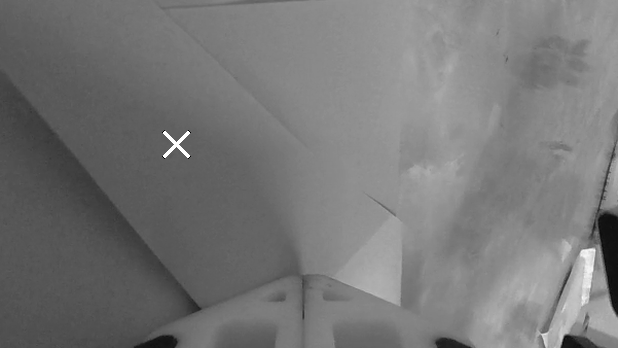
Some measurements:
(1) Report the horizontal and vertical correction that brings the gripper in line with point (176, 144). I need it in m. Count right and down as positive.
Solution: -0.021, -0.040
